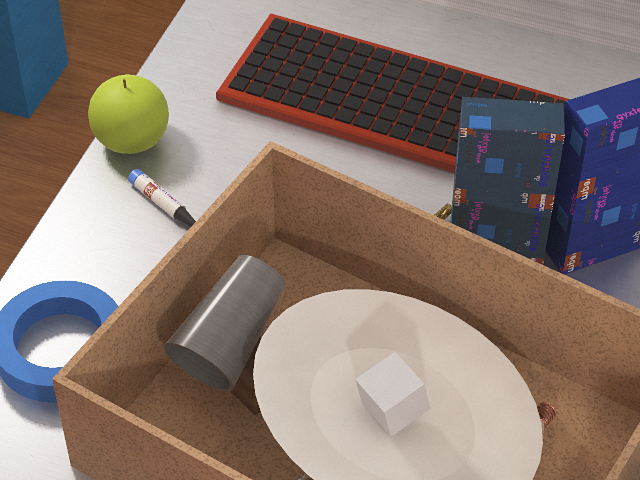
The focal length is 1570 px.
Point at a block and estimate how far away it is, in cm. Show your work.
Pixel: (393, 394)
Edges: (373, 366), (412, 420)
Size in the image = sqrt((412 - 373)**2 + (420 - 366)**2) = 67 px
Actual size ~ 5.3 cm
Depth = focal length * actual size / size in the image = 1570 * 5.3 / 67 = 124.2 cm
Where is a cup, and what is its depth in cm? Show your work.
Pixel: (227, 324)
Edges: (192, 376), (267, 264)
Size in the image = sqrt((267 - 192)**2 + (376 - 264)**2) = 135 px
Actual size ~ 11.2 cm
Depth = focal length * actual size / size in the image = 1570 * 11.2 / 135 = 130.3 cm
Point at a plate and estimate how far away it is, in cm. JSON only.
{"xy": [334, 419], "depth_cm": 122.2}
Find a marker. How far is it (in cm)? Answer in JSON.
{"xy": [160, 197], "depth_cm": 145.7}
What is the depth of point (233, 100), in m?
1.551
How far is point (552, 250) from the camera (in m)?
1.418
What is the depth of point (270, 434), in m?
1.298
